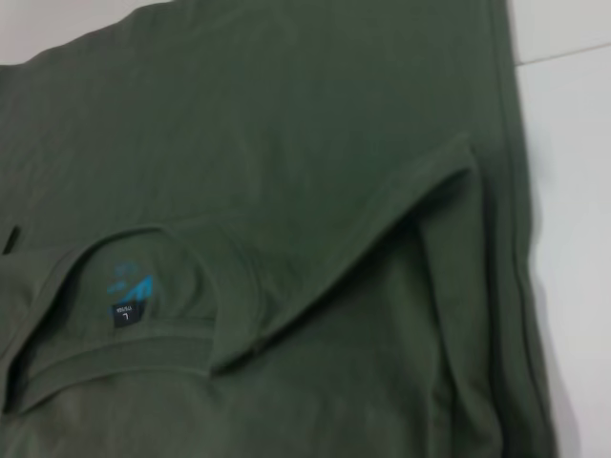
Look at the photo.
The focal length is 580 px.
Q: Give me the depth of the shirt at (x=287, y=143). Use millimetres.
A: 354 millimetres
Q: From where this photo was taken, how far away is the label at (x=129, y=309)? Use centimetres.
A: 33.8 centimetres
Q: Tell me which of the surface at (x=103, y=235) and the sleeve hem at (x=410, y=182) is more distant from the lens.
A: the surface at (x=103, y=235)
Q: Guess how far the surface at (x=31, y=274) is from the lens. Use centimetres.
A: 40.0 centimetres
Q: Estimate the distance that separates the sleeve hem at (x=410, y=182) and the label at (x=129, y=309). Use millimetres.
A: 183 millimetres
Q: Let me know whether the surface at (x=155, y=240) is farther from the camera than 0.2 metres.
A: yes
